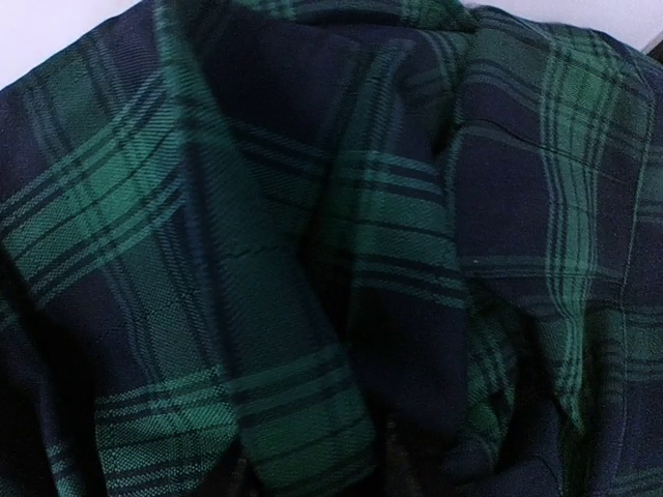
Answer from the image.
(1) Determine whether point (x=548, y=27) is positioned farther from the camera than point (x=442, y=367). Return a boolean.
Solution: true
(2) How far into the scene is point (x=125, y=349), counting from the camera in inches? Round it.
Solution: 4 inches
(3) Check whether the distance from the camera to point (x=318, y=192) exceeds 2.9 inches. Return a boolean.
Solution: true
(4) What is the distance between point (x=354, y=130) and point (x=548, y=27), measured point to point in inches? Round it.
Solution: 5 inches
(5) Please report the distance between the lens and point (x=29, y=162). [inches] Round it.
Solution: 3 inches
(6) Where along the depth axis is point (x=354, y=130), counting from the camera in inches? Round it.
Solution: 4 inches
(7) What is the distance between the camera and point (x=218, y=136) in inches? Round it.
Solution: 3 inches
